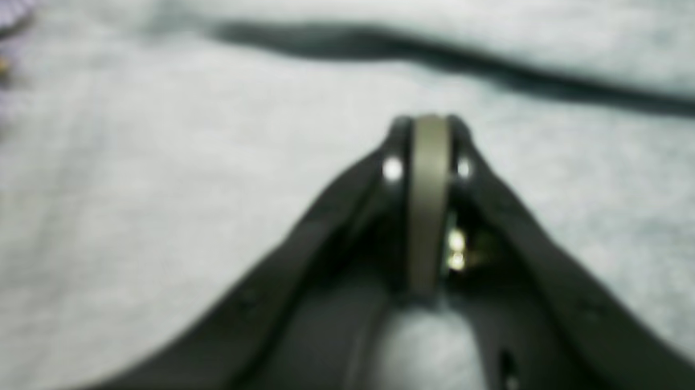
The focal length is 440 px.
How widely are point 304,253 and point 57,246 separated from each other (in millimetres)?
95

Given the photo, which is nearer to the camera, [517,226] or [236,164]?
[517,226]

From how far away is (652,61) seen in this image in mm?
105

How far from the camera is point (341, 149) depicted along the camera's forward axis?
0.412ft

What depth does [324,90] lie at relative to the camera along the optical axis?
131mm

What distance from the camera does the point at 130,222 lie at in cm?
13.6

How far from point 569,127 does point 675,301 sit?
0.051 meters

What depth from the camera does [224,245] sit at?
0.420ft

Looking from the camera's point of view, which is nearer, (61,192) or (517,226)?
(517,226)

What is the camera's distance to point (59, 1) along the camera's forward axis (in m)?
0.165

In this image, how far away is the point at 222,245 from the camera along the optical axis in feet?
0.421

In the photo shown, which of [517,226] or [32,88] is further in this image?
[32,88]

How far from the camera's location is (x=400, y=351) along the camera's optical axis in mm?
108

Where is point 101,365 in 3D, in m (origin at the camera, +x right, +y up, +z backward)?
(-0.063, -0.044, -0.128)

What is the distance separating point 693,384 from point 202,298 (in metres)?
0.112

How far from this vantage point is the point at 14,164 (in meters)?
0.155

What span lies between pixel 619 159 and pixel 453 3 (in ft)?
0.216

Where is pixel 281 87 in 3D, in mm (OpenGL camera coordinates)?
(-19, 32, -135)

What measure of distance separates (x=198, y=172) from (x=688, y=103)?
0.139 metres

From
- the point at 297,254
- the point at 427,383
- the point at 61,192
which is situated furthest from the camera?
the point at 61,192

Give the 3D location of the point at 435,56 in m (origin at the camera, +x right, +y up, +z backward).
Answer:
(0.026, 0.041, -0.125)

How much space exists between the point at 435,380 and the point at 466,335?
0.013 m

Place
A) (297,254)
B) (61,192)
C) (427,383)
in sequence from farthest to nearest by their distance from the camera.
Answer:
1. (61,192)
2. (427,383)
3. (297,254)
